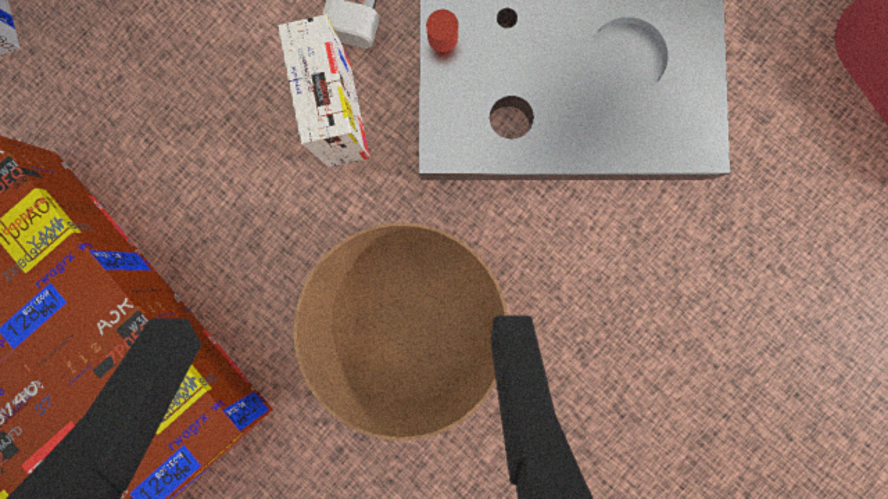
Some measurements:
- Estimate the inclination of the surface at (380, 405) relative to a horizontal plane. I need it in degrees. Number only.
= 78
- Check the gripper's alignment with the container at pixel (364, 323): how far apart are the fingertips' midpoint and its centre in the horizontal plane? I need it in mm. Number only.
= 18
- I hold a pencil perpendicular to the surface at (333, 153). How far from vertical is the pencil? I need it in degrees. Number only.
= 90
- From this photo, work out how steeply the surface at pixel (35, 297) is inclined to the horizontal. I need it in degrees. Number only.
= 0
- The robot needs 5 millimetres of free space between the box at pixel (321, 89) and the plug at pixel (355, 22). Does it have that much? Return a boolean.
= true
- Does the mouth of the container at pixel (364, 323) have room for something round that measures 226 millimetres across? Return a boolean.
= false
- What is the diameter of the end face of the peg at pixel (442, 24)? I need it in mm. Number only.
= 22
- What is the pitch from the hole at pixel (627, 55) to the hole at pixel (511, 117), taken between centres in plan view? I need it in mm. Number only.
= 91
